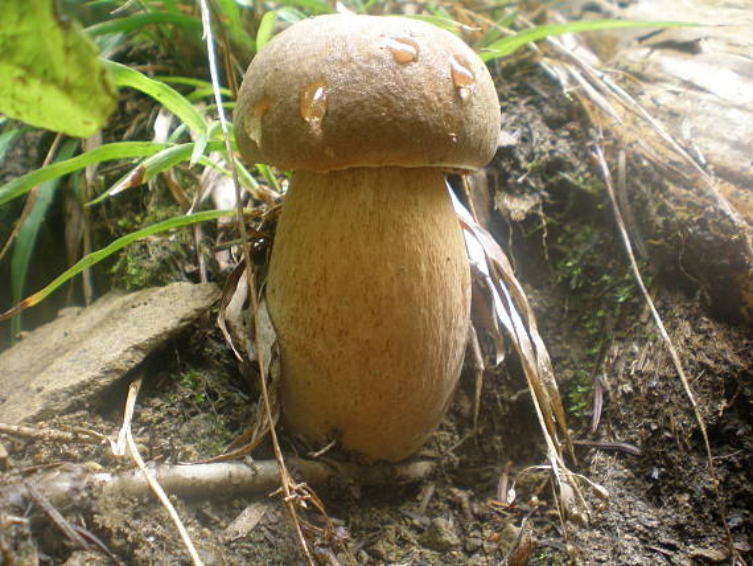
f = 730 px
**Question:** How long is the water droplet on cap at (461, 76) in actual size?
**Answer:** Roughly 1.2 centimetres

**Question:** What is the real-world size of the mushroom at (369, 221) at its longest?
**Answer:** Roughly 12.0 centimetres

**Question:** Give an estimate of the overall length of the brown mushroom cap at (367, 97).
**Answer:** Roughly 6.3 centimetres

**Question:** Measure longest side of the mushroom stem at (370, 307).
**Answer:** Roughly 8.1 centimetres

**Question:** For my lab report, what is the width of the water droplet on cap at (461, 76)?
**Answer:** Roughly 0.5 centimetres

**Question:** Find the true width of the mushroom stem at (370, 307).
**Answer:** Roughly 5.6 centimetres

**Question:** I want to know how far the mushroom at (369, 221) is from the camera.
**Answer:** Roughly 19.6 centimetres

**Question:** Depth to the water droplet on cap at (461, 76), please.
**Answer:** Roughly 18.4 centimetres

